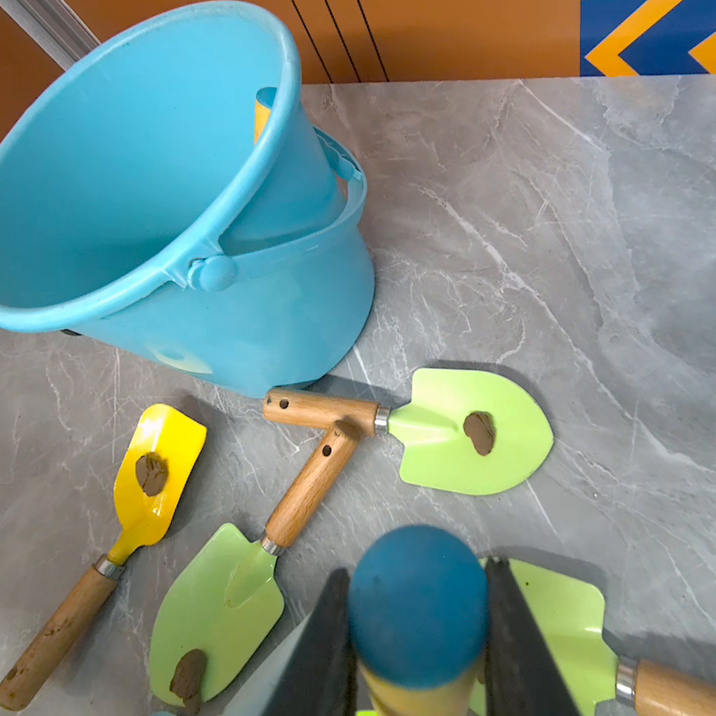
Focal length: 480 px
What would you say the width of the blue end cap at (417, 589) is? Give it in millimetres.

~23 millimetres

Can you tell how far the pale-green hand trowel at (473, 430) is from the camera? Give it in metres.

~0.305 metres

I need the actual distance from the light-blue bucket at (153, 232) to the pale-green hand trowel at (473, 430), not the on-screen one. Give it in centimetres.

~27.5 centimetres

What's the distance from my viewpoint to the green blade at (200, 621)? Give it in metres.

~0.307 metres

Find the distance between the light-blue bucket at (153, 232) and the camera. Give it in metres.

~0.361 metres

